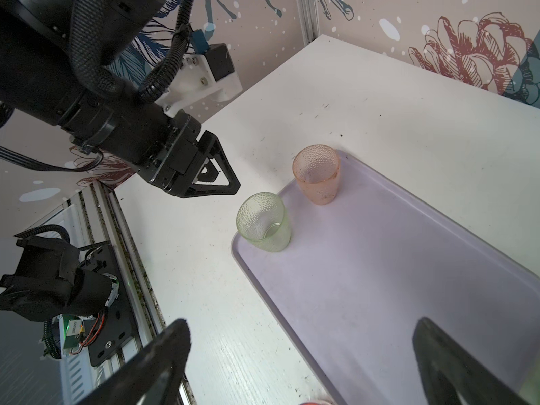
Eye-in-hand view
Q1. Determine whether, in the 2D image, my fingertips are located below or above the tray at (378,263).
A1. The fingertips appear below the tray at (378,263) in the 2D image.

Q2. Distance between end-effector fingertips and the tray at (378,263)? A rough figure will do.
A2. From the fingertips, the distance to the tray at (378,263) comes to 11 inches.

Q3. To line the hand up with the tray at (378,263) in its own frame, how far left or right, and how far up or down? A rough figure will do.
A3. In the tool frame, pointing the fingers straight at the tray at (378,263) calls for a shift of 5 inches right and 6 inches down.

